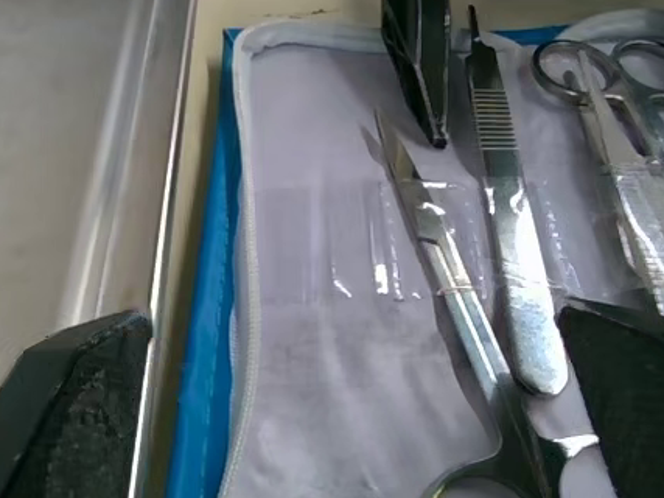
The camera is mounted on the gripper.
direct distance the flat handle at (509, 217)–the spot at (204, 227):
7 cm.
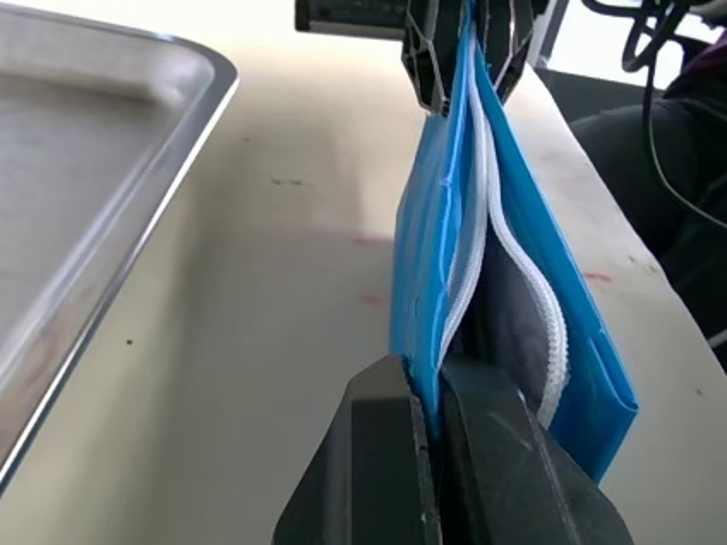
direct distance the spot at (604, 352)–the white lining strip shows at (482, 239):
3 cm.
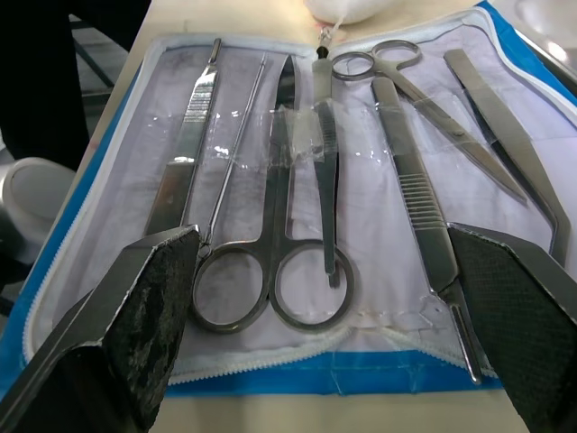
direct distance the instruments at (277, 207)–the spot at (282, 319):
3 cm.
